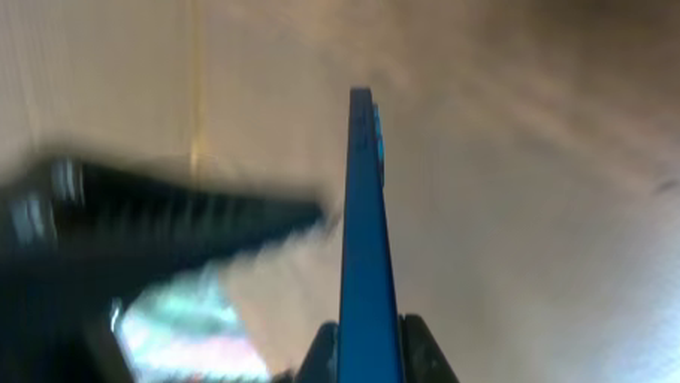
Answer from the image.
- For my depth test, please say which of the spot at (117, 222) and the spot at (377, 27) is the farther object.
- the spot at (377, 27)
- Which would the camera see as farther away: the spot at (422, 156) or the spot at (35, 77)?
- the spot at (35, 77)
- Let me check the distance from the spot at (422, 156) to the spot at (117, 222). Measure in centimetres.
- 21.7 centimetres
- Check which of the spot at (59, 298) and the spot at (160, 38) is farther from the camera.
- the spot at (160, 38)
- How far off is the spot at (47, 259) from whoever took this picture? Measure in centimetres.
- 8.5 centimetres
- Q: distance between the spot at (47, 259) and the spot at (160, 38)? Measure in centimetres.
- 67.5 centimetres
- Roughly how far is the spot at (59, 298) from the spot at (377, 27) in the actual scene? Measure in centimetres.
- 28.5 centimetres
